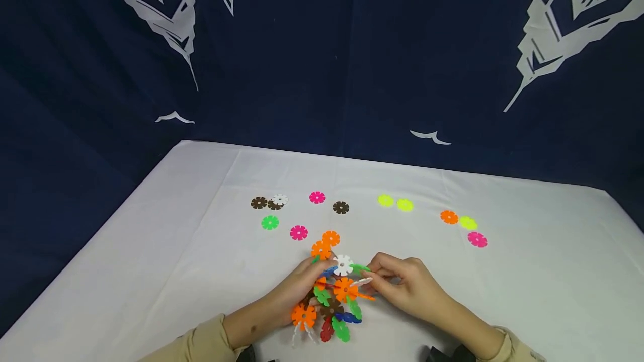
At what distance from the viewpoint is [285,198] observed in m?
0.49

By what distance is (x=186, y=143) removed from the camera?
60.2 cm

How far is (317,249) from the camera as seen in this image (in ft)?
1.16

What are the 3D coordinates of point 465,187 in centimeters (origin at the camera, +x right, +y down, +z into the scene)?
(32.9, 1.4, 52.4)

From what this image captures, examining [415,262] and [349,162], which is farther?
[349,162]

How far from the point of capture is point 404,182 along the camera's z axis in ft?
1.75

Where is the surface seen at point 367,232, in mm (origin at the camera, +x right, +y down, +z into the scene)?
(96, 106, 445)

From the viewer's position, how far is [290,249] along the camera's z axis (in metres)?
0.42

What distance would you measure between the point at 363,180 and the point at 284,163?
0.618 ft

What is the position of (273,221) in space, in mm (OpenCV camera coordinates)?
(-80, 85, 456)

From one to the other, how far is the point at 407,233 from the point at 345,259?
6.57 inches

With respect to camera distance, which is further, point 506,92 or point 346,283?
point 506,92

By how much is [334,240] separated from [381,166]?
23.8 cm

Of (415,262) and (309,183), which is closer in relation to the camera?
(415,262)

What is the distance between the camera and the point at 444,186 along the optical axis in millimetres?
525

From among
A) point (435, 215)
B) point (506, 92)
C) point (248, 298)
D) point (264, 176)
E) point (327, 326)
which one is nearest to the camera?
point (327, 326)

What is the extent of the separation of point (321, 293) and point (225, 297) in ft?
0.49

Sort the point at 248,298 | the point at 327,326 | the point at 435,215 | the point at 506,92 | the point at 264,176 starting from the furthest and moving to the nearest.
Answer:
the point at 264,176 > the point at 435,215 > the point at 506,92 > the point at 248,298 > the point at 327,326

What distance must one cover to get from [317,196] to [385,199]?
142 millimetres

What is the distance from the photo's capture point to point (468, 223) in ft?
1.52

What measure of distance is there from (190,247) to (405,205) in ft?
1.36

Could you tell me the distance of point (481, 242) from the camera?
17.10 inches

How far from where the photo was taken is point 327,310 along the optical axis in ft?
1.01
